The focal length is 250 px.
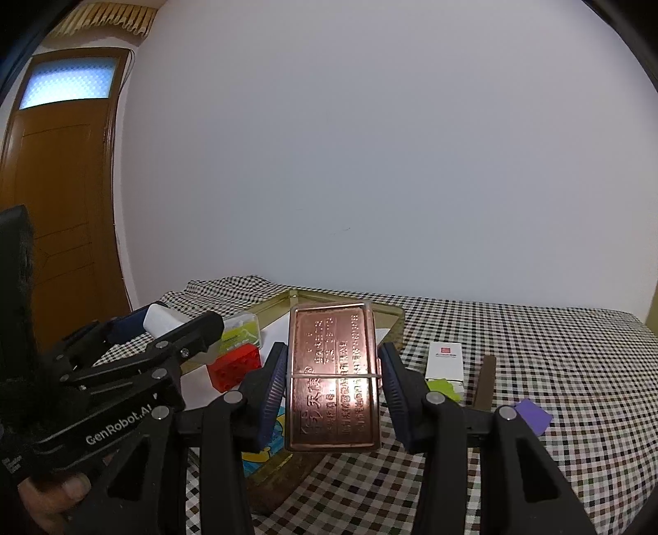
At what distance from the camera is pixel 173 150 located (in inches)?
27.15

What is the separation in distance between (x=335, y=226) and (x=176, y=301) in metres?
0.42

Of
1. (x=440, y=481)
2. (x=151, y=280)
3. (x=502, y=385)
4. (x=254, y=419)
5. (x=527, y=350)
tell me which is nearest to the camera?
(x=440, y=481)

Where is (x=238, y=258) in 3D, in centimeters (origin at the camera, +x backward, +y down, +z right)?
(-69.9, -7.0, -26.9)

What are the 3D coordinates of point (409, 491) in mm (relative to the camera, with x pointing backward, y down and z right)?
(-131, 152, 57)

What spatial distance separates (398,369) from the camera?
0.10 m

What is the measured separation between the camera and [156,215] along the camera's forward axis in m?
0.85

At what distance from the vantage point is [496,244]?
40.6 centimetres

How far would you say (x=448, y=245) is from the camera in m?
0.45

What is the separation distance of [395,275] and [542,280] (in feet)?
1.06

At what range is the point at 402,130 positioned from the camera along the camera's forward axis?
41.0 centimetres

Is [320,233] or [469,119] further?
[320,233]

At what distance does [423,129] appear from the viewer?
1.288ft

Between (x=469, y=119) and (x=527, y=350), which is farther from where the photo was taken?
(x=469, y=119)

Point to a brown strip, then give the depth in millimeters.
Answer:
[485, 382], 221 millimeters

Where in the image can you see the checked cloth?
(555, 370)

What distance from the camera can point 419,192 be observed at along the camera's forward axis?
442mm

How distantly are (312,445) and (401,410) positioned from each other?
43 millimetres

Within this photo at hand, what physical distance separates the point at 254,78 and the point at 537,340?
0.83 metres

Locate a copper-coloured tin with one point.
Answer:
(333, 370)

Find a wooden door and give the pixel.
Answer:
[57, 230]
